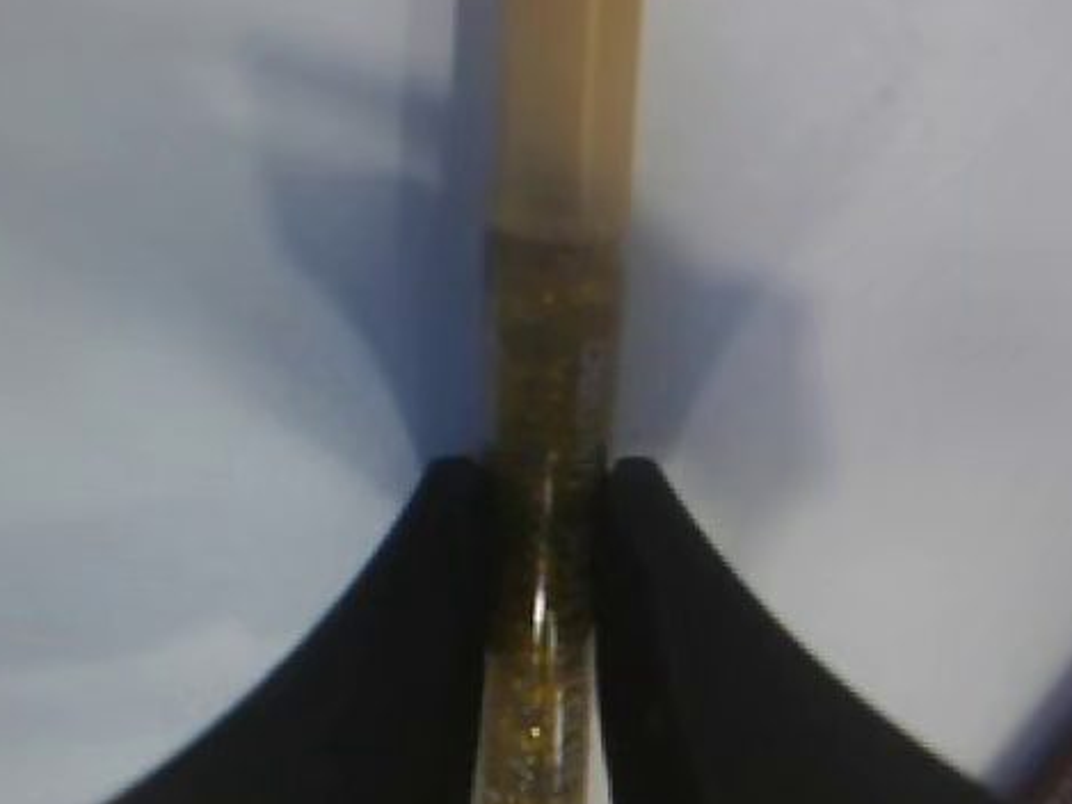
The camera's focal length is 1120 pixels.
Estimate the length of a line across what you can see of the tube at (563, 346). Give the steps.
Actual span ≈ 1.3 cm
Edges: (492, 342), (617, 350)
Span in pixels = √((617 - 492)² + (350 - 342)²) = 125 px
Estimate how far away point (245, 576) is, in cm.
12.4
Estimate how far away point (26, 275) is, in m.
0.109
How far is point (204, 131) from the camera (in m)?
0.105
